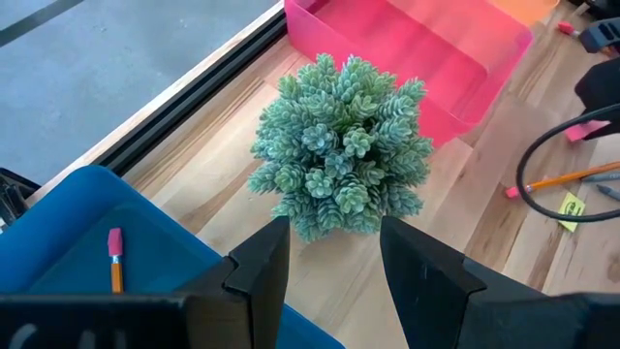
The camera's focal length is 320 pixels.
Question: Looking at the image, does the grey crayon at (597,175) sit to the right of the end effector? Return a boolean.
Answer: True

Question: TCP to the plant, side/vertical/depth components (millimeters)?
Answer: right 10, up 2, forward 102

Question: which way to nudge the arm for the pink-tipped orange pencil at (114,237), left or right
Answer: left

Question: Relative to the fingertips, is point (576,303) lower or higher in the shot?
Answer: Lower

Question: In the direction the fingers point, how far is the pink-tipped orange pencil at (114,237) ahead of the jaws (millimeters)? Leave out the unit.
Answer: 143

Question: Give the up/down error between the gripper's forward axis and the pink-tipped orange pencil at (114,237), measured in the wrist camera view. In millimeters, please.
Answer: down 88

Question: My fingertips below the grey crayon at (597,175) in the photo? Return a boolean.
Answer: True

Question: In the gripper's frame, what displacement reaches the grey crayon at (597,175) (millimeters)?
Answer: right 344, down 75, forward 269

